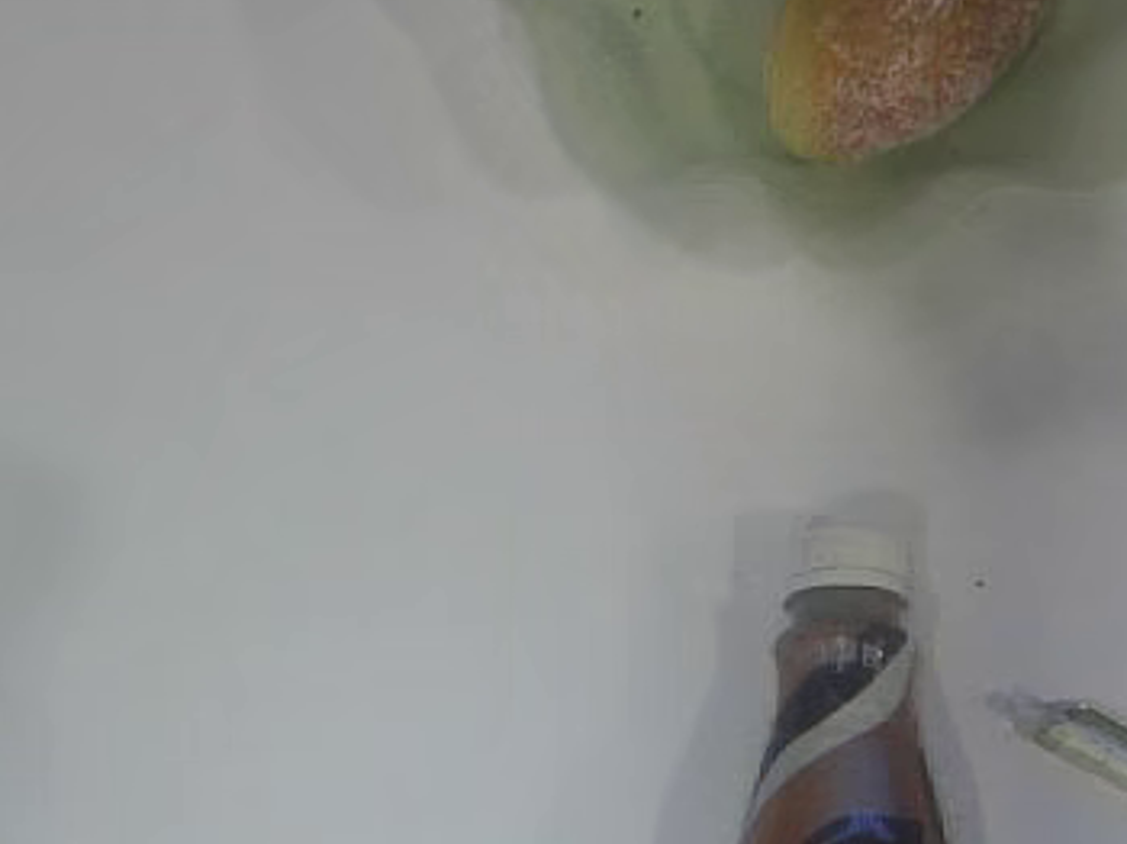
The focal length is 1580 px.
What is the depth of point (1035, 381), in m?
0.456
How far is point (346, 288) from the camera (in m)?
0.456
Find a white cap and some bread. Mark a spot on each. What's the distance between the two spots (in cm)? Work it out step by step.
White cap: at (835, 555), depth: about 41.1 cm
Bread: at (916, 1), depth: about 41.0 cm
Gap in the image plane: about 14.4 cm
Depth gap = 41.1 - 41.0 = 0.1 cm
Straight-line distance = sqrt(gap in the image plane^2 + depth gap^2) = sqrt(14.4^2 + 0.1^2) = 14.4 cm
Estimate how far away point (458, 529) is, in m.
0.445
